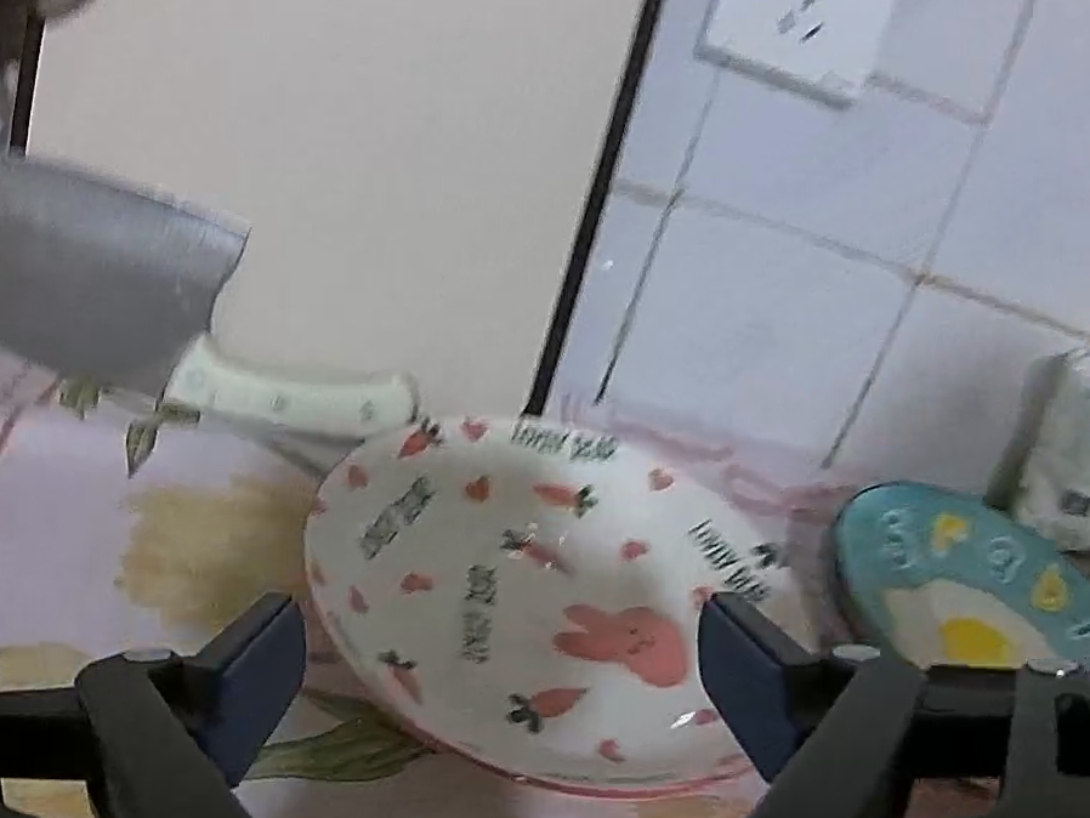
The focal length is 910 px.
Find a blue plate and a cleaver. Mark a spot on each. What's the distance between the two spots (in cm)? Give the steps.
Blue plate: pixel (943, 578), depth ≈ 42.4 cm
Cleaver: pixel (101, 282), depth ≈ 39.4 cm
Gap in the image plane ≈ 44.3 cm
Depth gap = 42.4 - 39.4 = 3.0 cm
Distance = √(gap in the image plane² + depth gap²) = √(44.3² + 3.0²) = 44.4 cm
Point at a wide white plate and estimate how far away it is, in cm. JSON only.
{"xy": [512, 578], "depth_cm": 36.4}
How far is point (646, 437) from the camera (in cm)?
48.8
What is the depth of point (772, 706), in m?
0.113
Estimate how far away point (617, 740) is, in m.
0.302
